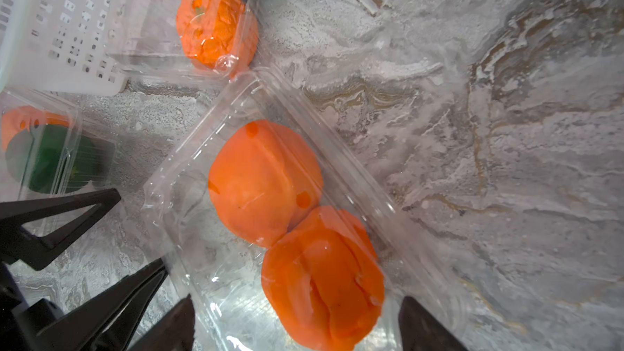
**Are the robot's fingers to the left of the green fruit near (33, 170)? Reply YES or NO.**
NO

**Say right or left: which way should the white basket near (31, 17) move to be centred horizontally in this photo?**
Right

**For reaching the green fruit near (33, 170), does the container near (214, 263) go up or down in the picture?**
Up

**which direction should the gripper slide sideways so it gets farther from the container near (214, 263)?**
Right

